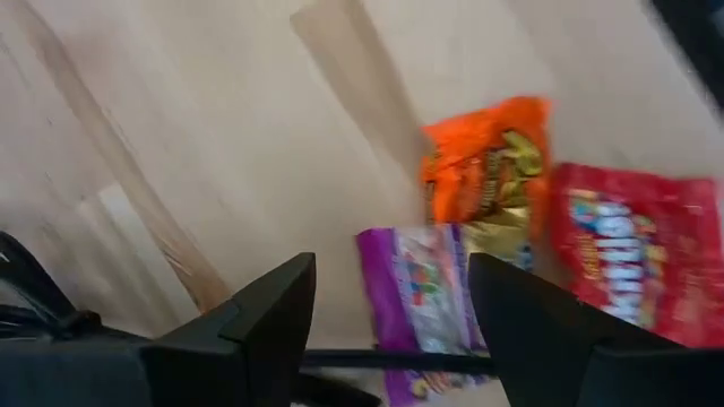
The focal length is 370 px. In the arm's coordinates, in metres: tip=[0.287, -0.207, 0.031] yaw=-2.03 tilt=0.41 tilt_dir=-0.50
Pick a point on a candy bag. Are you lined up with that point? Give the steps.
Candy bag: at (487, 175)
Going straight down, the gripper lands at: (390, 262)
Gap right in the image ~ 0.036 m
Gap up in the image ~ 0.032 m
Image right, in the arm's axes = (cos(yaw), sin(yaw)) = (cos(-2.03), sin(-2.03)) = (-0.443, -0.896)
Image up, in the arm's axes = (-sin(yaw), cos(yaw)) = (0.896, -0.443)
Move = gap right * image right + gap up * image up = 0.036 * (-0.443, -0.896) + 0.032 * (0.896, -0.443) = (0.013, -0.046) m
Target = tip + move = (0.287, -0.207) + (0.013, -0.046) = (0.300, -0.253) m
Length of the move = sqrt(0.013**2 + (-0.046)**2) = 0.048 m
Lined up (within 0.02 m)? 0.048 >= 0.02, so no
